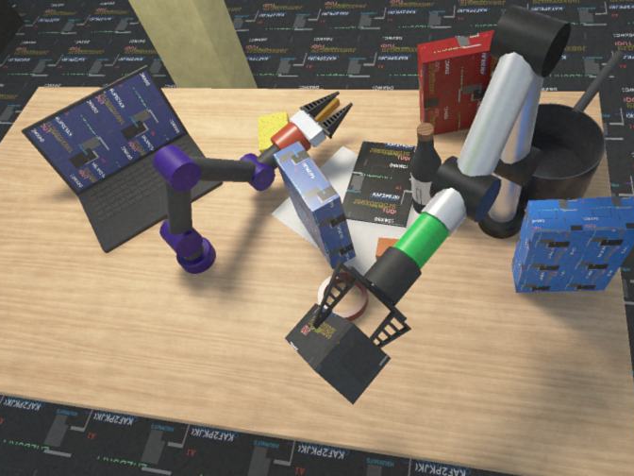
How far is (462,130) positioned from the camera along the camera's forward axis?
3.800 ft

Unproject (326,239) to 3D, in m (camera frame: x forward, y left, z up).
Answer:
(0.938, -0.020, -0.003)

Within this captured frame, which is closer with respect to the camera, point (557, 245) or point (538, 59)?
point (538, 59)

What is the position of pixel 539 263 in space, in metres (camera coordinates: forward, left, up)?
(0.823, -0.378, -0.042)

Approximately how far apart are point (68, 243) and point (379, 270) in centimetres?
86.4

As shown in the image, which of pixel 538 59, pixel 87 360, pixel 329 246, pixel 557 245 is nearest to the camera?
pixel 538 59

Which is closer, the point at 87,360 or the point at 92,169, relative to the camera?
the point at 87,360

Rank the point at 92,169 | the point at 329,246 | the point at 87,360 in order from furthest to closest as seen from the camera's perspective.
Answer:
the point at 92,169 > the point at 87,360 > the point at 329,246

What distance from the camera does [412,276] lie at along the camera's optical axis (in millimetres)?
656

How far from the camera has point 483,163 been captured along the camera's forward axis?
664 mm

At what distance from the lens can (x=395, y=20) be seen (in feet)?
8.45

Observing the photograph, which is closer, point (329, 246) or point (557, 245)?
point (557, 245)

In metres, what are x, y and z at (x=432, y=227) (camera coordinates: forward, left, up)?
(0.666, -0.157, 0.015)

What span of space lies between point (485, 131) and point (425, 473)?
3.775 ft

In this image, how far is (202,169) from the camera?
0.95m

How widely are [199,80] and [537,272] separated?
66.84 inches

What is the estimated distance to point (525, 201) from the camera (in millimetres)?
993

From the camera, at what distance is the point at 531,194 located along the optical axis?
0.96 m

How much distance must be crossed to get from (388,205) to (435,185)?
0.38m

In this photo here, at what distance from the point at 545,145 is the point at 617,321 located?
422mm

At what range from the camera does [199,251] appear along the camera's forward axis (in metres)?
1.07

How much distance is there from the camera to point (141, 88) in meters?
1.22

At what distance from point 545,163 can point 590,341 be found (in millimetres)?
404
